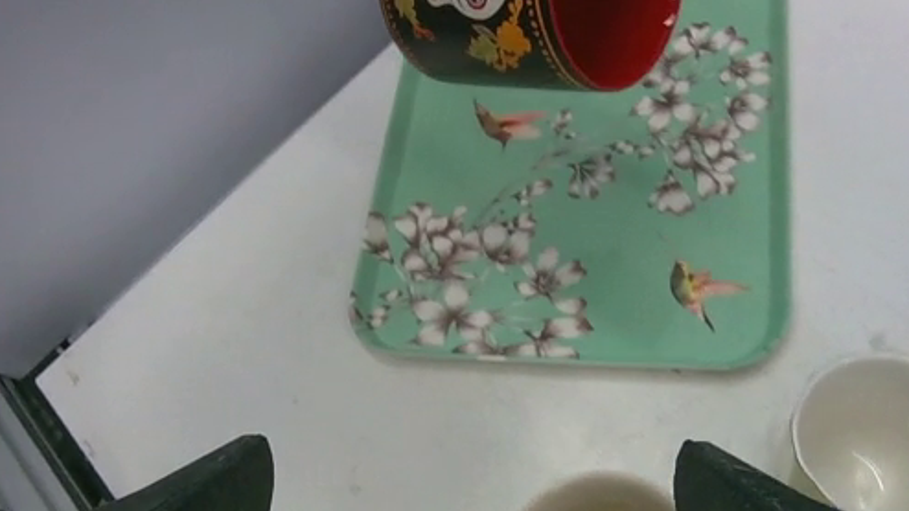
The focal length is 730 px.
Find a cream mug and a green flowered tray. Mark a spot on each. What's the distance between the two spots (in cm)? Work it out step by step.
Cream mug: pixel (893, 445), depth ≈ 35.4 cm
Green flowered tray: pixel (547, 225), depth ≈ 53.8 cm
Difference in the image plane ≈ 21.1 cm
Depth difference = 53.8 - 35.4 = 18.4 cm
Total distance = sqrt(difference in the image plane^2 + depth difference^2) = sqrt(21.1^2 + 18.4^2) = 28.0 cm
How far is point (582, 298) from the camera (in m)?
0.509
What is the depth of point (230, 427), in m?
0.543
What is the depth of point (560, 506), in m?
0.339
